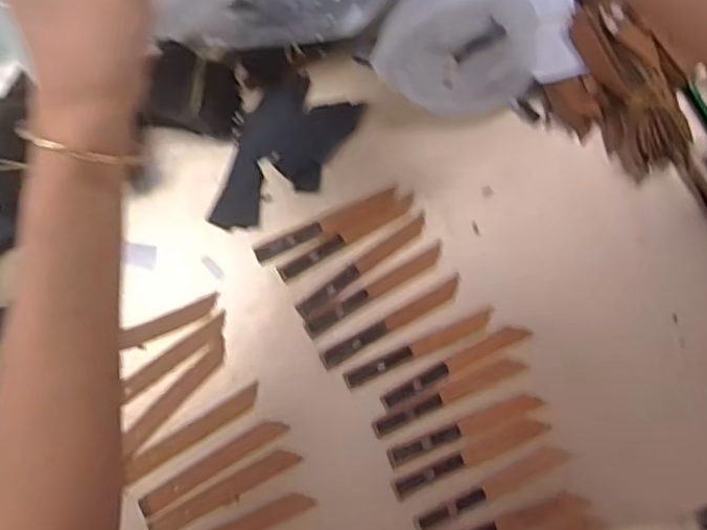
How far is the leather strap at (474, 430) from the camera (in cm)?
48.6
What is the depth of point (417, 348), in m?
0.50
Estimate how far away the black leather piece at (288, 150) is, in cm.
52.9
